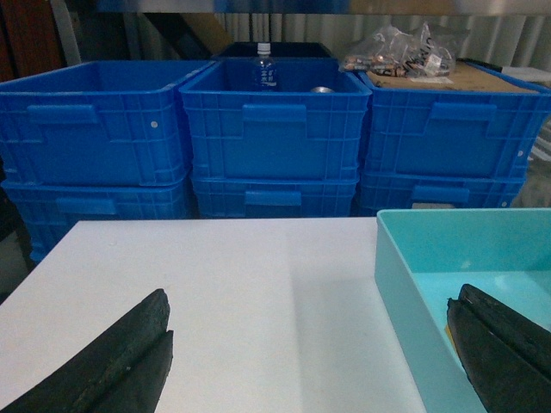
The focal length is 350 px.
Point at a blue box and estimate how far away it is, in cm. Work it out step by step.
Location: (297, 133)
Edges: (189, 117), (361, 120)
Apparent size = sqrt((361 - 189)**2 + (120 - 117)**2) = 172 px
Real size ~ 28.5 cm
Distance = focal length * real size / apparent size = 350 * 28.5 / 172 = 58.0 cm
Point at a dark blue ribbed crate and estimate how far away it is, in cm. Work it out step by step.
Location: (50, 210)
Edges: (24, 221), (193, 216)
Apparent size = sqrt((193 - 24)**2 + (221 - 216)**2) = 169 px
Real size ~ 30.4 cm
Distance = focal length * real size / apparent size = 350 * 30.4 / 169 = 63.0 cm
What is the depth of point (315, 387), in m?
0.338
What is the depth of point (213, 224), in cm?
59.6
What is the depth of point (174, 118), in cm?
56.5
